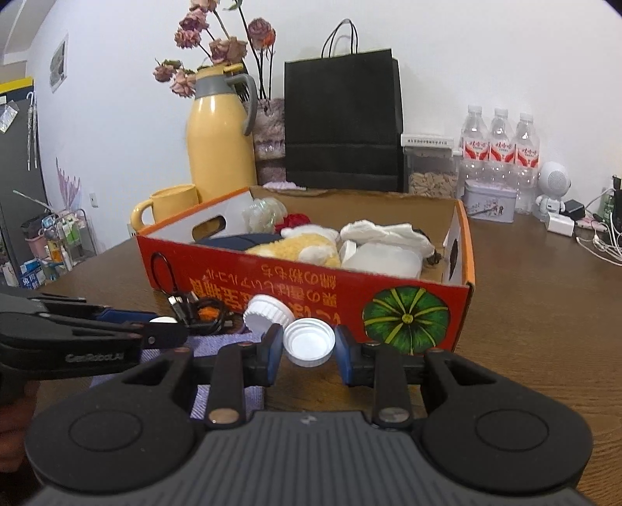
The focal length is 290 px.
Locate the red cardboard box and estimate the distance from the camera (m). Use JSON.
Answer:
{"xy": [272, 290], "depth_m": 0.219}

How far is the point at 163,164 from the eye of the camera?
94.9 centimetres

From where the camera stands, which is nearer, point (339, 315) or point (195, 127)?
point (339, 315)

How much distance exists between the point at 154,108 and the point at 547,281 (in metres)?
1.210

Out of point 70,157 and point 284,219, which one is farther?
point 70,157

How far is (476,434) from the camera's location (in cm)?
4.4

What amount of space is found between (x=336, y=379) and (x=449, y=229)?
259mm

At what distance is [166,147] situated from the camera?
35.88 inches

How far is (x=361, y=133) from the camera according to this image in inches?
21.17

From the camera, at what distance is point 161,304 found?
0.285 m

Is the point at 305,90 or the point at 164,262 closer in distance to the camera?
the point at 164,262

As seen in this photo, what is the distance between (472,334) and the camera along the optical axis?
0.214 meters

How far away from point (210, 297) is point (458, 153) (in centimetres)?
47.7

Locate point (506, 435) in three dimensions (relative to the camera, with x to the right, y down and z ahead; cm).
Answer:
(4.0, 3.6, 4.1)

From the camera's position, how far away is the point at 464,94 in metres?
0.499

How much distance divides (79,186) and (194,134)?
4.810 feet

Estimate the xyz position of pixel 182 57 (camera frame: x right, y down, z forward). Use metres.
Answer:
(-0.429, -0.683, 0.731)

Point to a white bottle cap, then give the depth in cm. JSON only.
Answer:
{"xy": [309, 341], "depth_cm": 14.0}

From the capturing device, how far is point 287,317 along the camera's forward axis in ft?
0.701
